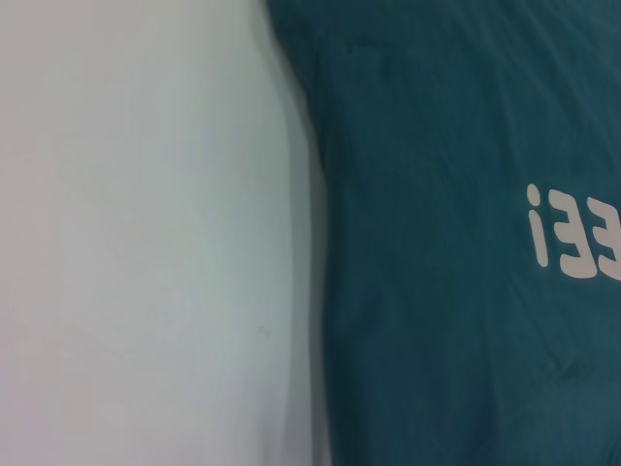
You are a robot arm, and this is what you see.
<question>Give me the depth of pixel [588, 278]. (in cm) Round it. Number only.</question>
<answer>36</answer>
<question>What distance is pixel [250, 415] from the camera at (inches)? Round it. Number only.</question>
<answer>8</answer>
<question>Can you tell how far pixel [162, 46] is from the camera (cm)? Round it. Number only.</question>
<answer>25</answer>
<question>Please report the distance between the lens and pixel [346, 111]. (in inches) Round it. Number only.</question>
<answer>11</answer>
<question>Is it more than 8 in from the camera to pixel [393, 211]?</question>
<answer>yes</answer>
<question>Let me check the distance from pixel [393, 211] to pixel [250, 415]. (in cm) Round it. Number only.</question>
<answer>11</answer>
